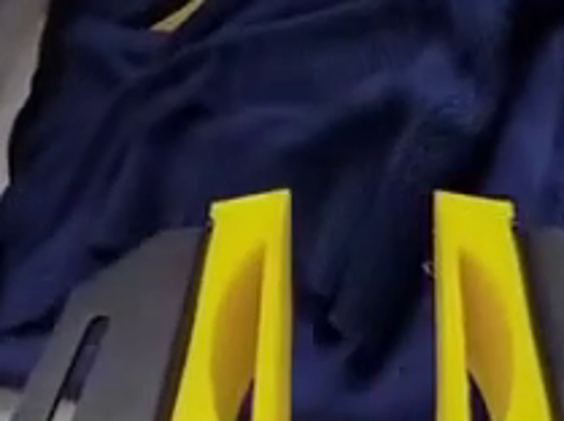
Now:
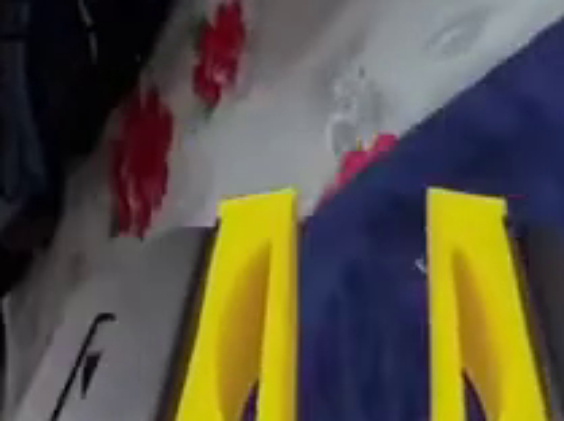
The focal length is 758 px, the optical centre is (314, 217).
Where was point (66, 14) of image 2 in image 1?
out of view
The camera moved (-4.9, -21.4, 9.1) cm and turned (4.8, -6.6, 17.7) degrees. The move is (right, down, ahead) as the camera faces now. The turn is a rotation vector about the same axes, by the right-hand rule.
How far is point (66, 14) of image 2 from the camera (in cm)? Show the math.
Same point in image 1: out of view, so can't triangulate
Depth ~ 77.6 cm
